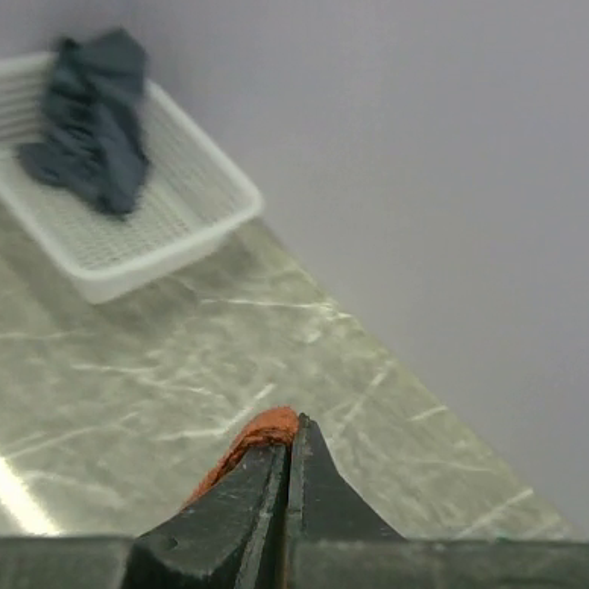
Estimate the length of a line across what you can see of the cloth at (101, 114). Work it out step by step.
Real span ≈ 21.5 cm
Edge pixels: (71, 190), (132, 38)
Span in pixels = √((132 - 71)² + (190 - 38)²) = 164 px
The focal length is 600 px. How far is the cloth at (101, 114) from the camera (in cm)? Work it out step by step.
Distance = focal length · real span / span in pixels = 600 · 21.5 / 164 = 78.7 cm
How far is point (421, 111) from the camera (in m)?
0.607
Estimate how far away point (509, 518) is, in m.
0.725
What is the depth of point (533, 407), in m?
0.698
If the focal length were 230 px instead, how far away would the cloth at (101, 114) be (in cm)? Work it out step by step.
Distance = focal length · real span / span in pixels = 230 · 21.5 / 164 = 30.2 cm
